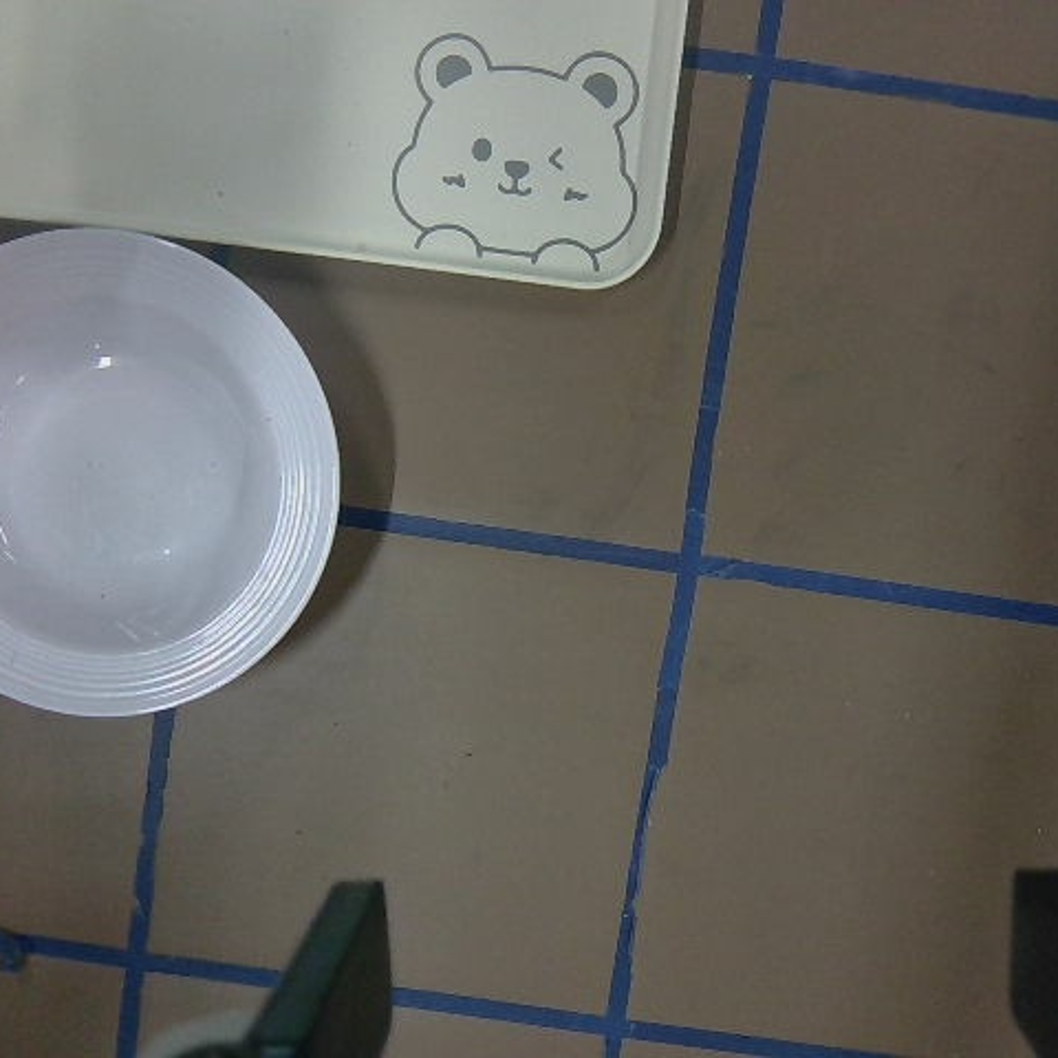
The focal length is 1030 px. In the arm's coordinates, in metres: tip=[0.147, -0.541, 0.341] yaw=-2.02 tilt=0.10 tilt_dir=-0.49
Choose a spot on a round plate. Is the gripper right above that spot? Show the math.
Round plate: pixel (124, 479)
Where the gripper would land: (642, 638)
Error right in the picture ~ -0.249 m
Error up in the picture ~ 0.084 m
Picture right, in the arm's axes = (cos(yaw), sin(yaw)) = (cos(-2.02), sin(-2.02)) = (-0.434, -0.901)
Picture up, in the arm's axes = (-sin(yaw), cos(yaw)) = (0.901, -0.434)
Move = error right * picture right + error up * picture up = -0.249 * (-0.434, -0.901) + 0.084 * (0.901, -0.434) = (0.184, 0.188) m
New position = tip + move = (0.147, -0.541) + (0.184, 0.188) = (0.331, -0.353) m
Distance to move = sqrt(0.184**2 + 0.188**2) = 0.263 m
Lined up (within 0.02 m)? 0.263 >= 0.02, so no
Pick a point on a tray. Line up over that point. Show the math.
Tray: pixel (488, 137)
Where the gripper would land: (642, 638)
Error right in the picture ~ -0.068 m
Error up in the picture ~ 0.240 m
Picture right, in the arm's axes = (cos(yaw), sin(yaw)) = (cos(-2.02), sin(-2.02)) = (-0.434, -0.901)
Picture up, in the arm's axes = (-sin(yaw), cos(yaw)) = (0.901, -0.434)
Move = error right * picture right + error up * picture up = -0.068 * (-0.434, -0.901) + 0.240 * (0.901, -0.434) = (0.246, -0.043) m
New position = tip + move = (0.147, -0.541) + (0.246, -0.043) = (0.393, -0.584) m
Distance to move = sqrt(0.246**2 + (-0.043)**2) = 0.250 m
Lined up already (within 0.02 m)? 0.250 >= 0.02, so no
